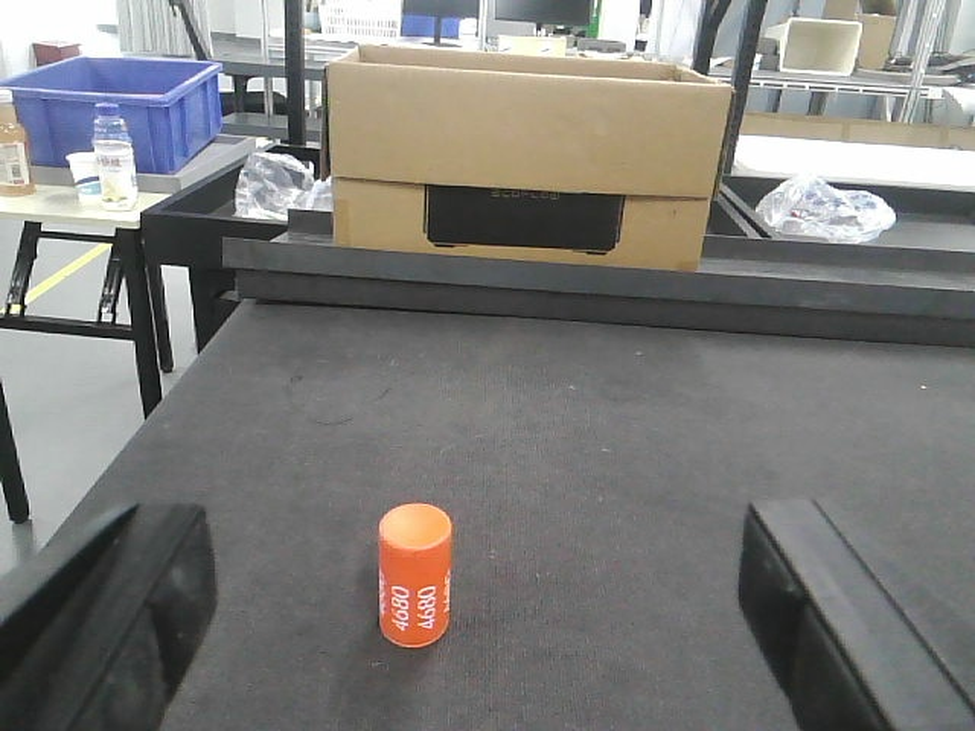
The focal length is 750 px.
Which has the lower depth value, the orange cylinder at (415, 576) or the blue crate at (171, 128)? The orange cylinder.
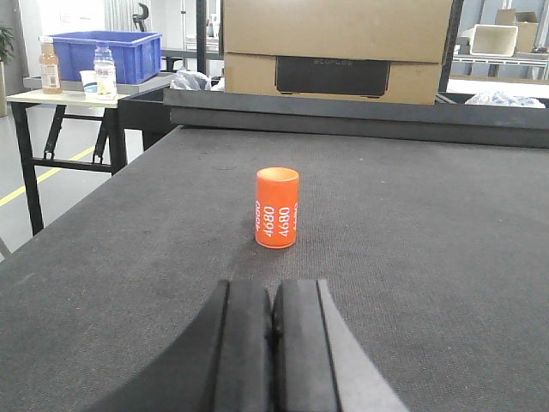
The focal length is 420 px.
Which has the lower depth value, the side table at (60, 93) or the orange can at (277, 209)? The orange can.
